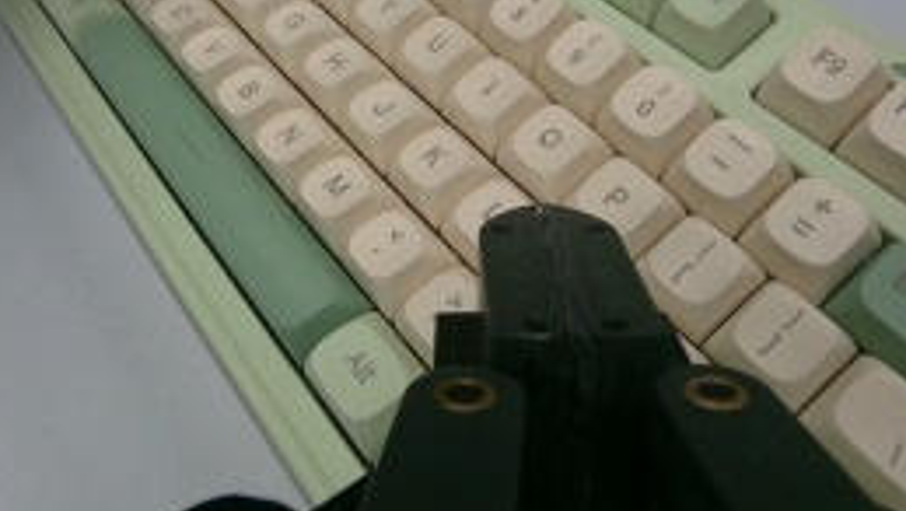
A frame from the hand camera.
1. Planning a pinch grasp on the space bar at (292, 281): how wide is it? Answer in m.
0.016 m
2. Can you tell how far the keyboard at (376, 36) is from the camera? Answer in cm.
17.7 cm
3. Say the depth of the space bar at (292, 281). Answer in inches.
5.8 in
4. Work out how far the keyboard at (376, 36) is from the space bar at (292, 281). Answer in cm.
6.3 cm
